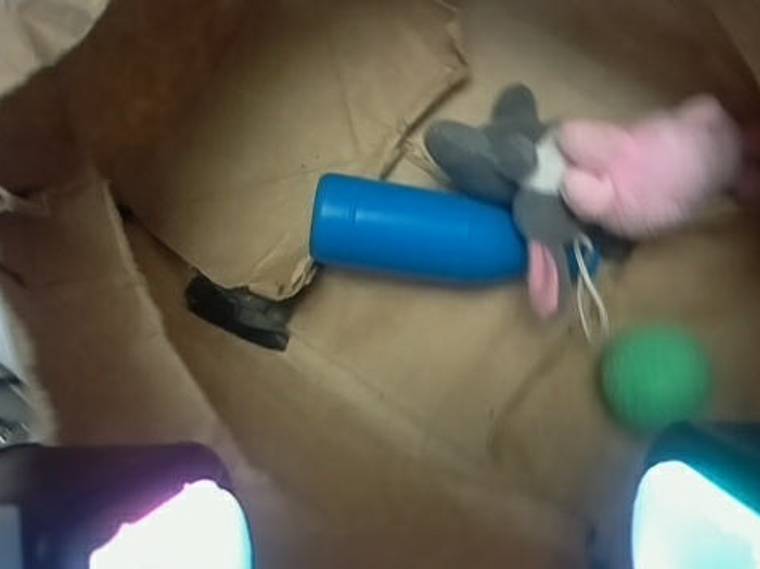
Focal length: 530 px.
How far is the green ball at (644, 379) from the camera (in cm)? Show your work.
True size ≈ 4.8 cm
Opposite edges: (598, 379), (711, 379)
Size in the image = 711 − 598 = 113 px
Distance = focal length × true size ÷ size in the image = 530 × 4.8 ÷ 113 = 22.5 cm
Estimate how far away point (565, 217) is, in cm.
19.8
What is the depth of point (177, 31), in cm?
23.8
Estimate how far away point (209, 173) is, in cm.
25.2
